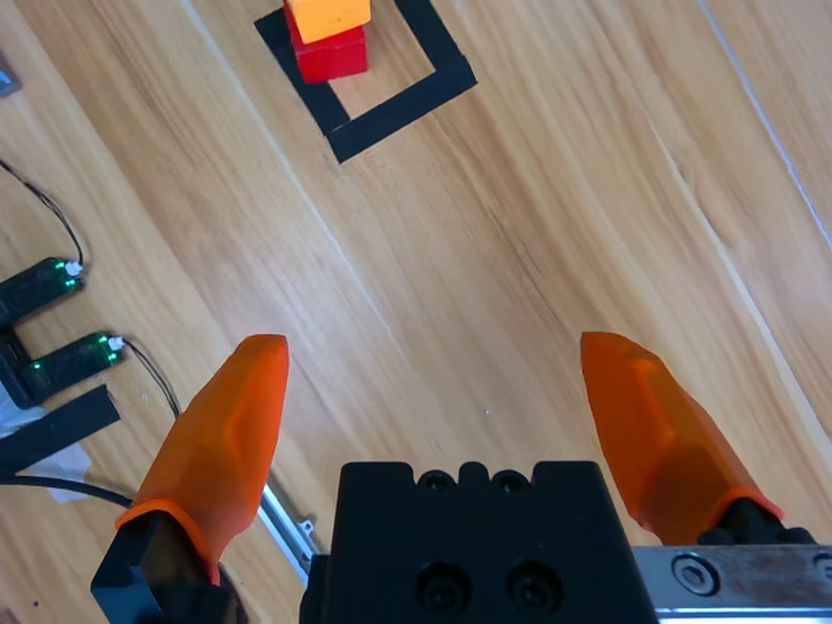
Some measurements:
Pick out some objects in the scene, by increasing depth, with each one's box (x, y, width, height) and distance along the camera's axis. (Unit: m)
- red block: [285, 3, 83, 81], 0.289 m
- black electronic device: [0, 257, 83, 71], 0.305 m
- black electronic device: [0, 328, 124, 82], 0.306 m
- black tape strip: [255, 9, 95, 126], 0.320 m
- black tape strip: [395, 0, 67, 70], 0.320 m
- black tape strip: [0, 385, 120, 89], 0.322 m
- black tape strip: [328, 56, 149, 106], 0.323 m
- black tape square: [255, 0, 222, 162], 0.323 m

